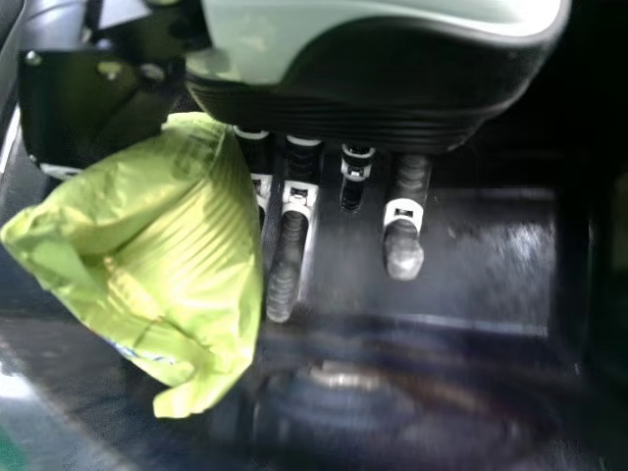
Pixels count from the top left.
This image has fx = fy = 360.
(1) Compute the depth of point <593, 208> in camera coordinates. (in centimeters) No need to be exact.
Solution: I'd say 25 cm.
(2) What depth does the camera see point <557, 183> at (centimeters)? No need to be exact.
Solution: The depth is 27 cm.
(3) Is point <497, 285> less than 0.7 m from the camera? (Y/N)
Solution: Y
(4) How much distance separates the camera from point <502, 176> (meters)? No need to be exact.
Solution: Around 0.30 m.
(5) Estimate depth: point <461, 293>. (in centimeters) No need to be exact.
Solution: The depth is 30 cm.
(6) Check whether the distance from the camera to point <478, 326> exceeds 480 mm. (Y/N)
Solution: N
